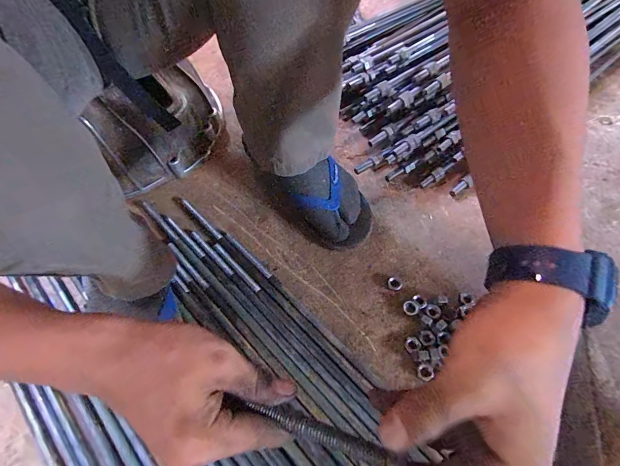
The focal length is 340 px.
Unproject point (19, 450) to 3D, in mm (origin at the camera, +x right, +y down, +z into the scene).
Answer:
(-334, 249, 388)

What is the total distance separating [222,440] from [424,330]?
0.313m

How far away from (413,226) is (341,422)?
0.943ft

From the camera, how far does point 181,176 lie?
1.863ft

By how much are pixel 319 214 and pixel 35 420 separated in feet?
1.409

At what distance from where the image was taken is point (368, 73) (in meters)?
0.561

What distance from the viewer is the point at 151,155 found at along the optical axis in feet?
1.748

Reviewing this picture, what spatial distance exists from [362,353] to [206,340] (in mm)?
271

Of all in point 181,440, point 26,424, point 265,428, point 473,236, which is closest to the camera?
point 181,440

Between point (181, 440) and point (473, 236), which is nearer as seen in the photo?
point (181, 440)

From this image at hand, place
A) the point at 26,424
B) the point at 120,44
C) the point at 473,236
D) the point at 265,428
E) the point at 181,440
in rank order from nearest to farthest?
the point at 181,440, the point at 265,428, the point at 120,44, the point at 26,424, the point at 473,236

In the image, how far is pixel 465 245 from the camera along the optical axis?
19.93 inches

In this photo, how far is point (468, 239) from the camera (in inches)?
20.19

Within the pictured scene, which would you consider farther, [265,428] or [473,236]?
[473,236]

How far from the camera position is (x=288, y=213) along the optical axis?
0.531 metres

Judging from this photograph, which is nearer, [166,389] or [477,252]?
[166,389]

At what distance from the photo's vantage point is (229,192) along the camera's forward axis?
0.563 m

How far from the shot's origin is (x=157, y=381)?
0.189 m

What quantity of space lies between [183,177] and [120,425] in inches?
14.18

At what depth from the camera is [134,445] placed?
14.98 inches

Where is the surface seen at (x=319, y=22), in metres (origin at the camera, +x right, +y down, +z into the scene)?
(0.008, -0.178, 0.290)

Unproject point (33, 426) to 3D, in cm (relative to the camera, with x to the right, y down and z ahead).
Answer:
(-32.3, 22.6, 39.5)

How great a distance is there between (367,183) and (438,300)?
0.214 meters
